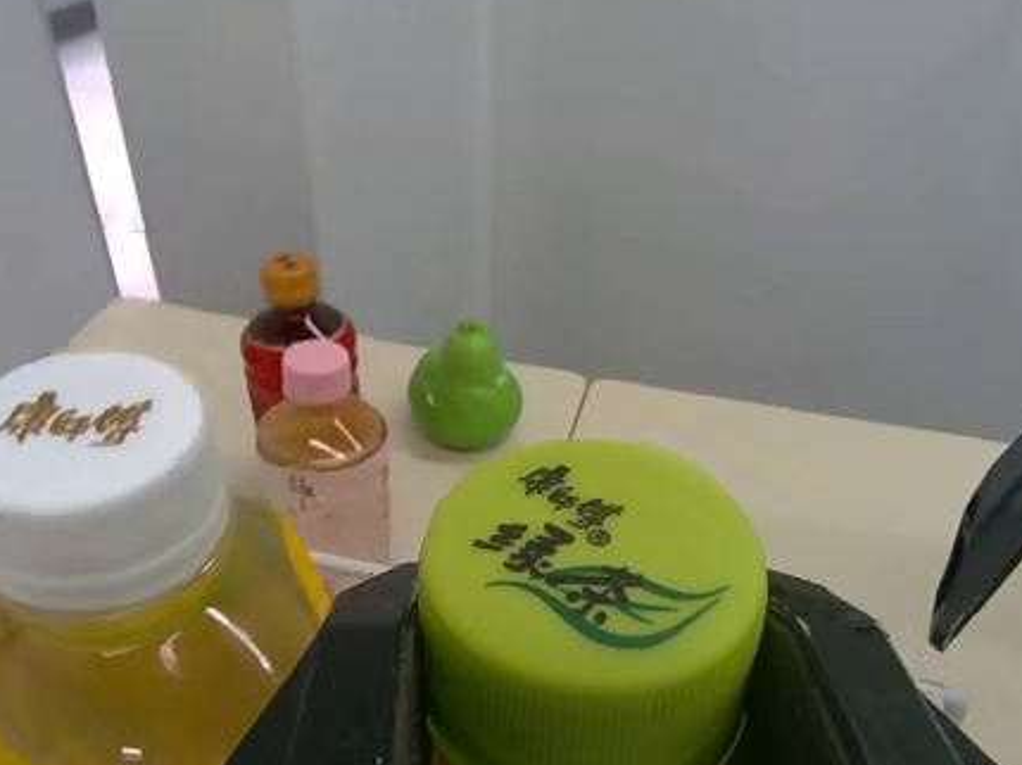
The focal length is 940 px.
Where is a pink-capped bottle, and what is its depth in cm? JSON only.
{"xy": [322, 440], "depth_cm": 41.9}
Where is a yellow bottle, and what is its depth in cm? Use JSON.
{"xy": [146, 604], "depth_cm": 11.7}
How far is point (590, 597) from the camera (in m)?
0.078
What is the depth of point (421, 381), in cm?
58.1
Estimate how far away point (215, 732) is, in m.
0.127
